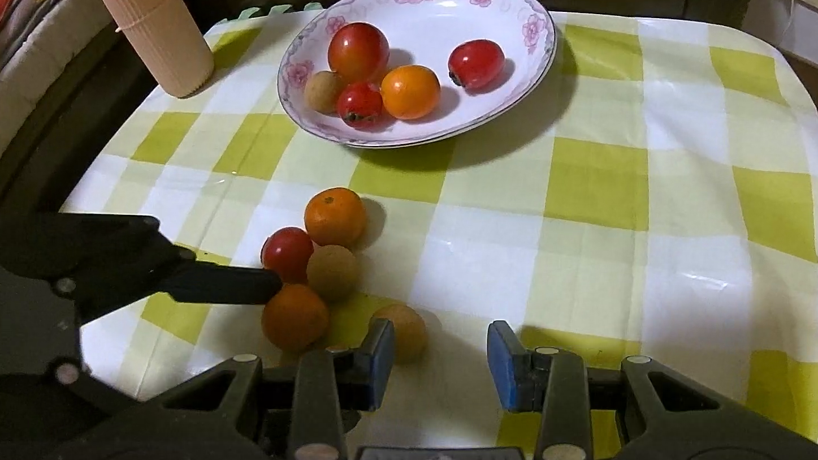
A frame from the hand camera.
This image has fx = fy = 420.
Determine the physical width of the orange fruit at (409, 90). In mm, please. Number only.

36

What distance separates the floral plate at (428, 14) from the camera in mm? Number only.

303

